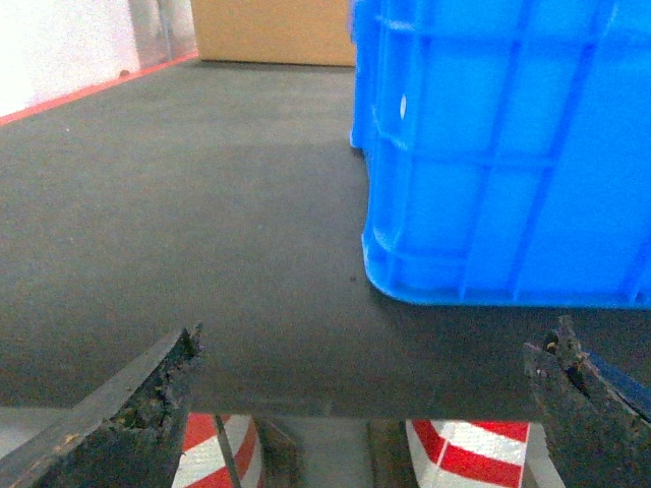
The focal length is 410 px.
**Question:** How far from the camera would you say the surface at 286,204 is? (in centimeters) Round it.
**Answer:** ~35cm.

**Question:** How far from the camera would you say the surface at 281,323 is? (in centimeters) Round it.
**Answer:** ~23cm.

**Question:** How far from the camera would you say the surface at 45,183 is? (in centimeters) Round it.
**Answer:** ~40cm.

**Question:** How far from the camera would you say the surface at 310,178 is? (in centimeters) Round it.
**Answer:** ~40cm.

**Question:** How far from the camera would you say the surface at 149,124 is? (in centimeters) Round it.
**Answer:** ~57cm.

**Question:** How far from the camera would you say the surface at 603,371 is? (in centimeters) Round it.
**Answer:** ~8cm.

